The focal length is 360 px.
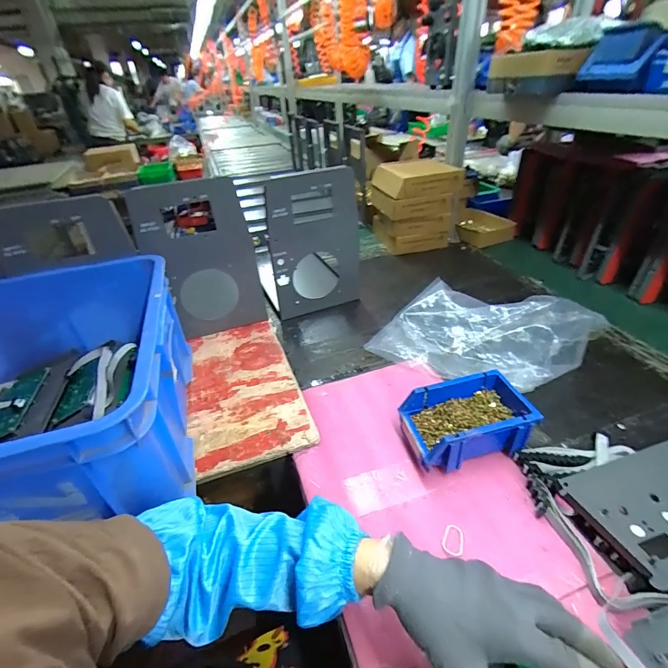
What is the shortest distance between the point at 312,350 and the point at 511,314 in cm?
39.2

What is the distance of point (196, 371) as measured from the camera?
2.248 ft

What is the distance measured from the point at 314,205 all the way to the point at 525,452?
0.565 m

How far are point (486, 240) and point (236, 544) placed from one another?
3.767 ft

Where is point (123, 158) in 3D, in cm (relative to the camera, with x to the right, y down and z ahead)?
(-127.2, -106.6, 219.5)

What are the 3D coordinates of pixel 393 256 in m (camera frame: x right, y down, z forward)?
(0.181, -0.235, 1.103)

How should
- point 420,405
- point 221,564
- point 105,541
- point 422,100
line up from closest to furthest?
1. point 105,541
2. point 221,564
3. point 420,405
4. point 422,100

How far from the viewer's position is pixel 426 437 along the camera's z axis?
0.511m

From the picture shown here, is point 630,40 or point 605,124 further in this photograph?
point 605,124

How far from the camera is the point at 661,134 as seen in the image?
0.595 meters

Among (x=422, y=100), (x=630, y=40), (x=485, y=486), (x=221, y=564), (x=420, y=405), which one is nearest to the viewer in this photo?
(x=221, y=564)

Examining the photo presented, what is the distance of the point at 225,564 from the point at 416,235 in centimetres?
99.5

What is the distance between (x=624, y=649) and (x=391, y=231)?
963mm

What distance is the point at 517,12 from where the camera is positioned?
137.0cm

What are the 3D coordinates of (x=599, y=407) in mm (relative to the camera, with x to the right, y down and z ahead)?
(421, 117, 574)

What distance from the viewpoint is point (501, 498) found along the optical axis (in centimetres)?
45.5

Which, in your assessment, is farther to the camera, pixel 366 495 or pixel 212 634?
pixel 366 495

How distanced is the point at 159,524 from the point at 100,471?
3.31 inches

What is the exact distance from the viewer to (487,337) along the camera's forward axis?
26.99 inches

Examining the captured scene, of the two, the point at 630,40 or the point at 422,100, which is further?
the point at 422,100

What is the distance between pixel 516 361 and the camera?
61.5 cm

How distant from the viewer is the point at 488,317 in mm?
710

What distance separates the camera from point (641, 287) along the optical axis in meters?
0.808
